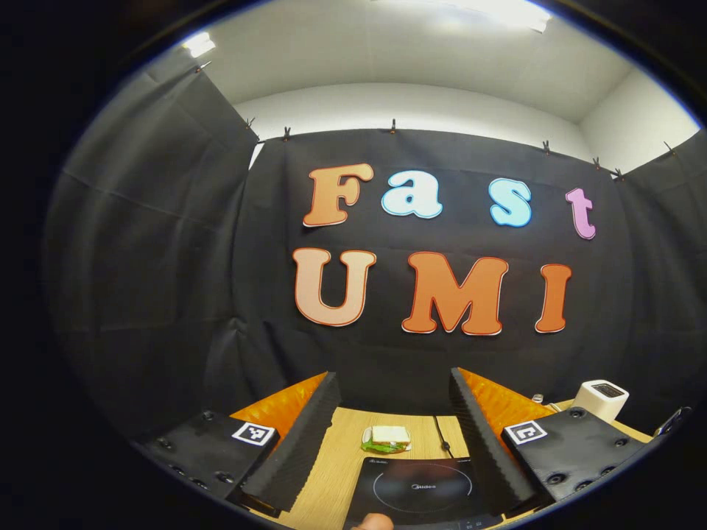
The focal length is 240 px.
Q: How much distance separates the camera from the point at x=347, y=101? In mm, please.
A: The camera is 1125 millimeters from the point at x=347, y=101.
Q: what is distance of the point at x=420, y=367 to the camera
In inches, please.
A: Estimated at 26.3 inches.
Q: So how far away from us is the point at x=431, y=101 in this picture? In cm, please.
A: It's 101.0 centimeters away.
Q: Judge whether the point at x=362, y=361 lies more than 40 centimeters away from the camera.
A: yes
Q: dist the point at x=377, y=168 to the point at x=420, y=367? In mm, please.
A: 842 millimeters or so.
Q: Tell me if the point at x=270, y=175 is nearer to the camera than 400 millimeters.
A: no
